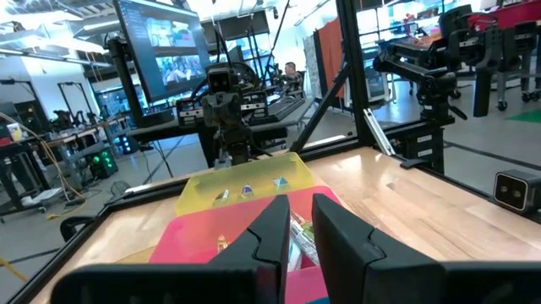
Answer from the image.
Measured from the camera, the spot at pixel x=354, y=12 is 70 cm away.
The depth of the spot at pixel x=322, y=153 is 78 cm.
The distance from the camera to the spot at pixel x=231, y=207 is 44 cm.
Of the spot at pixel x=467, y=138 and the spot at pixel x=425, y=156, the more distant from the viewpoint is the spot at pixel x=467, y=138.
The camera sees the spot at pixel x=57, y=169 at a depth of 421 cm.
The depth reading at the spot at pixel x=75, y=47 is 484 cm.
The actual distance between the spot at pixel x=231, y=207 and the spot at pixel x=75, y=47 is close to 595 cm.
